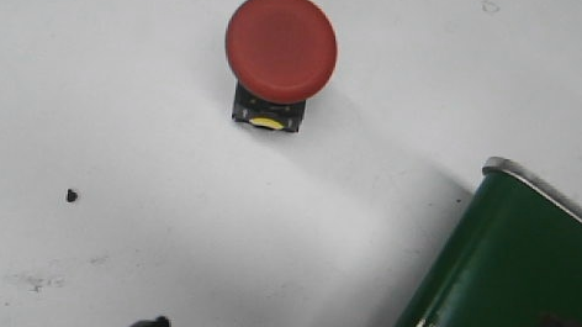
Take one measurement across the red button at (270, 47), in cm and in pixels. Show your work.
Real size ≈ 3.8 cm
Endpoints: (226, 47), (336, 47)
Size in the image = 336 - 226 = 110 px
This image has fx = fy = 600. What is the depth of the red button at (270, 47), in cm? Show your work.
Depth = focal length × real size / size in the image = 600 × 3.8 / 110 = 20.7 cm
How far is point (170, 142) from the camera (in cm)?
27.3
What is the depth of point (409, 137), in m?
0.296
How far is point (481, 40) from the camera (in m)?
0.304
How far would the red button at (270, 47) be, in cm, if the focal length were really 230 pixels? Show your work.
Depth = focal length × real size / size in the image = 230 × 3.8 / 110 = 7.9 cm
